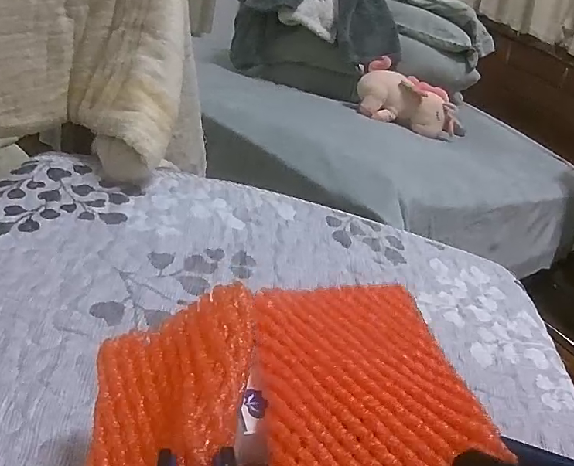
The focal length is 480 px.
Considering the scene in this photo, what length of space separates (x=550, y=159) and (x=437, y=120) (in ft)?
3.090

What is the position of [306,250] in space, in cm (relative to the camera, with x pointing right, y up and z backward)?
(1.8, -1.6, -42.7)

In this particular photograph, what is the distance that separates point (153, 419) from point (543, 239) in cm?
164.6

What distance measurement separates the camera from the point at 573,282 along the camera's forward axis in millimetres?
1990

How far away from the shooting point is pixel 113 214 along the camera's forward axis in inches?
15.67

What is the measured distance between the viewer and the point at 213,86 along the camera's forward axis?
1194 mm

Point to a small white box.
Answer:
[251,423]

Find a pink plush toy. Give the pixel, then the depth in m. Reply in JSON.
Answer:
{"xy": [411, 95], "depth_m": 1.299}

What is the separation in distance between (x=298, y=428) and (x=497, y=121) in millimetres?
2429

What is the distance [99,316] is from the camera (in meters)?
0.279

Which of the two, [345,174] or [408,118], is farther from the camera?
[408,118]

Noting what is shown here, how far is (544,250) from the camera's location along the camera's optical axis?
5.065 feet

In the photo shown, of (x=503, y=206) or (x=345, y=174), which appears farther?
(x=503, y=206)

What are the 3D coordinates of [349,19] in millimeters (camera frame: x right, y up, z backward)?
(219, 679, -1389)

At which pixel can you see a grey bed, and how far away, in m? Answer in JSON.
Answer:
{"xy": [388, 170], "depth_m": 0.849}

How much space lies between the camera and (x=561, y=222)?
63.01 inches

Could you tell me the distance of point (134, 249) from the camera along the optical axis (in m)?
0.357

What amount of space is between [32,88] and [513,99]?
254.8 cm

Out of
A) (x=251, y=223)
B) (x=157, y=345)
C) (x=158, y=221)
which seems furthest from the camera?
(x=251, y=223)

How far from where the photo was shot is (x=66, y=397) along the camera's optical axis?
0.717 feet
